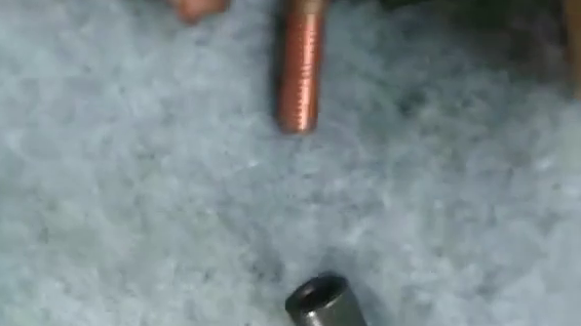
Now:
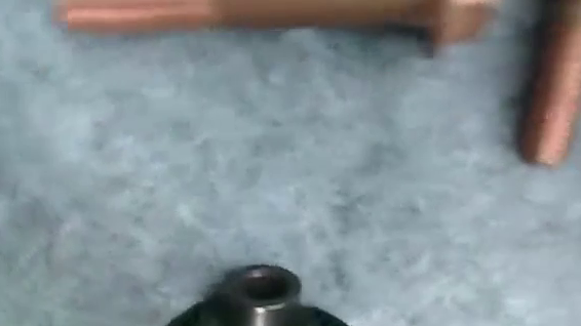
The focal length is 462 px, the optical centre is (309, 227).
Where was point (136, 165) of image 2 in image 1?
out of view
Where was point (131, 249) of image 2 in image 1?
out of view
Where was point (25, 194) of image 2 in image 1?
out of view
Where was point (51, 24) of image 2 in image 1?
out of view
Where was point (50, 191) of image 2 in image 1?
out of view
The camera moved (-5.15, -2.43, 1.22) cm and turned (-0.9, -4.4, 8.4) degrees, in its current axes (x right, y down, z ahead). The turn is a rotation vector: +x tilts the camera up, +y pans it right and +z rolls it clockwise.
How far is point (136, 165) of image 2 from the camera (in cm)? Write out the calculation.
Same point in image 1: out of view, so can't triangulate
Depth by eye: about 10.1 cm
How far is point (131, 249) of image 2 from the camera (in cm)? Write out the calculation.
Same point in image 1: out of view, so can't triangulate
Depth by eye: about 11.1 cm
